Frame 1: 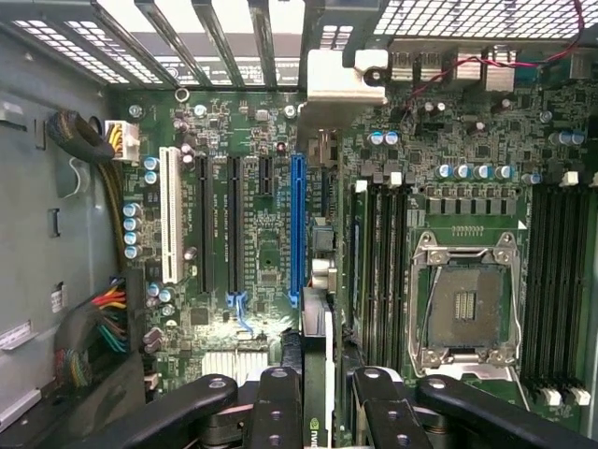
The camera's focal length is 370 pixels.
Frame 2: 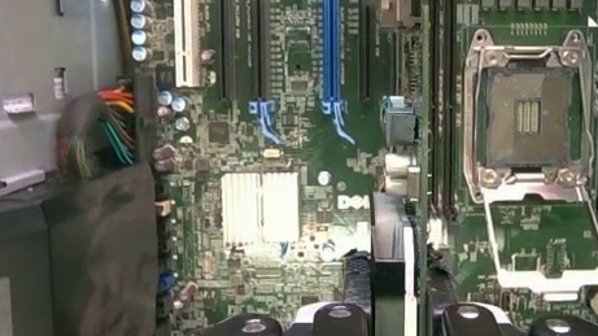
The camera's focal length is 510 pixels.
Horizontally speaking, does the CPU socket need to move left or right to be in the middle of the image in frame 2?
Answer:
Left
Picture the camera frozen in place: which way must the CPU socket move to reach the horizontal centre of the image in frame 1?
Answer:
Left
